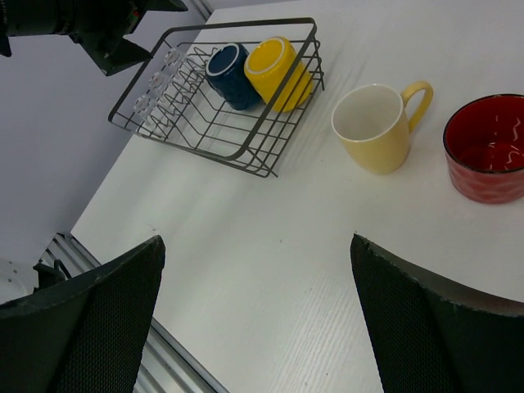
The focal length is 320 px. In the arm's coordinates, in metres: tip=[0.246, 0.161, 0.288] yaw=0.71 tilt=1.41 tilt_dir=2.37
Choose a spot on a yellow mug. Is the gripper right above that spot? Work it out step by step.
Yellow mug: at (373, 128)
Going straight down, the gripper lands at: (378, 322)
Offset right in the picture ≈ 0.046 m
Offset up in the picture ≈ 0.230 m
Picture right, in the arm's axes = (cos(yaw), sin(yaw)) = (cos(0.71), sin(0.71)) = (0.758, 0.652)
Picture up, in the arm's axes = (-sin(yaw), cos(yaw)) = (-0.652, 0.758)
Move = offset right × picture right + offset up × picture up = 0.046 × (0.758, 0.652) + 0.230 × (-0.652, 0.758) = (-0.115, 0.204) m
Target = tip + move = (0.246, 0.161) + (-0.115, 0.204) = (0.131, 0.365) m
Length of the move = √((-0.115)² + 0.204²) = 0.234 m
Lined up (within 0.02 m)? 0.234 ≥ 0.02, so no
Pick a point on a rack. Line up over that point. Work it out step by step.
Rack: at (248, 141)
Going straight down, the gripper lands at: (378, 322)
Offset right in the picture ≈ -0.105 m
Offset up in the picture ≈ 0.222 m
Picture right, in the arm's axes = (cos(yaw), sin(yaw)) = (cos(0.71), sin(0.71)) = (0.758, 0.652)
Picture up, in the arm's axes = (-sin(yaw), cos(yaw)) = (-0.652, 0.758)
Move = offset right × picture right + offset up × picture up = -0.105 × (0.758, 0.652) + 0.222 × (-0.652, 0.758) = (-0.224, 0.100) m
Target = tip + move = (0.246, 0.161) + (-0.224, 0.100) = (0.022, 0.261) m
Length of the move = √((-0.224)² + 0.100²) = 0.245 m
Lined up already (within 0.02 m)? 0.245 ≥ 0.02, so no
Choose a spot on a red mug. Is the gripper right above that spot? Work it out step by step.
Red mug: at (485, 131)
Going straight down, the gripper lands at: (378, 322)
Offset right in the picture ≈ 0.159 m
Offset up in the picture ≈ 0.181 m
Picture right, in the arm's axes = (cos(yaw), sin(yaw)) = (cos(0.71), sin(0.71)) = (0.758, 0.652)
Picture up, in the arm's axes = (-sin(yaw), cos(yaw)) = (-0.652, 0.758)
Move = offset right × picture right + offset up × picture up = 0.159 × (0.758, 0.652) + 0.181 × (-0.652, 0.758) = (0.003, 0.241) m
Target = tip + move = (0.246, 0.161) + (0.003, 0.241) = (0.249, 0.402) m
Length of the move = √(0.003² + 0.241²) = 0.241 m
Lined up (within 0.02 m)? 0.241 ≥ 0.02, so no
